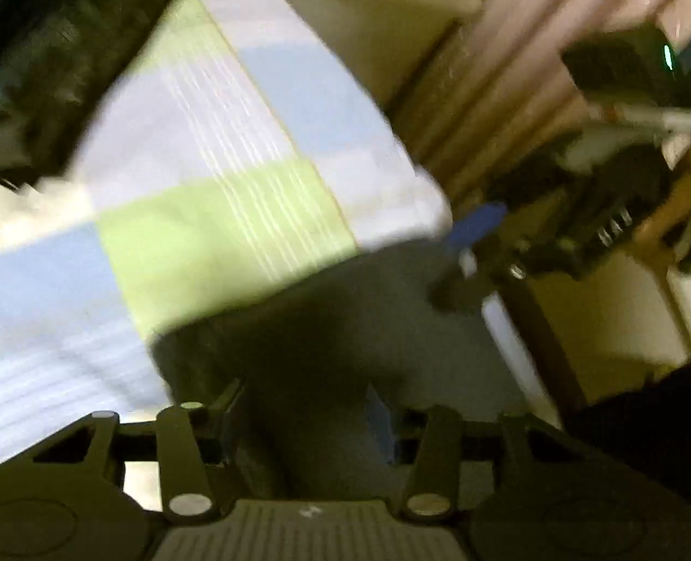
point x=320, y=346 depth from viewpoint (mm): 237
closer to viewer point x=100, y=321 vs point x=567, y=5: point x=100, y=321
depth to point x=564, y=25 (mm): 601
point x=42, y=339 depth from viewpoint (mm): 207
Euclidean distance point x=148, y=479 to point x=287, y=168 (mm): 248
distance from point x=100, y=321 to point x=42, y=339 (mm): 44
distance from camera to point x=287, y=168 (mm): 317
